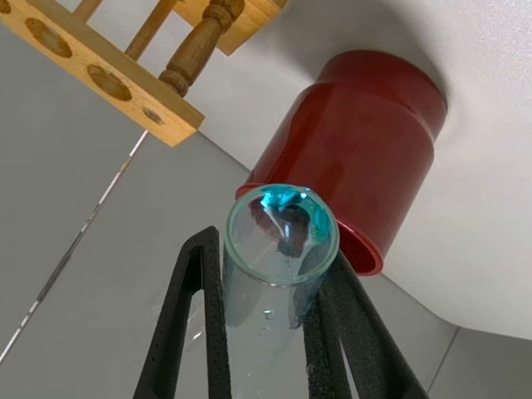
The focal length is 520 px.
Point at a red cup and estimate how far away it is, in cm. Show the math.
Pixel: (348, 148)
Opposite edges: (291, 109), (417, 190)
Span in the image = √((417 - 291)² + (190 - 109)²) = 150 px
Actual span ≈ 7.4 cm
Depth = focal length · actual span / span in the image = 520 · 7.4 / 150 = 25.7 cm
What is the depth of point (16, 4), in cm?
20.3
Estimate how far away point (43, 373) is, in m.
0.424
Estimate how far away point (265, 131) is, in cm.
39.3
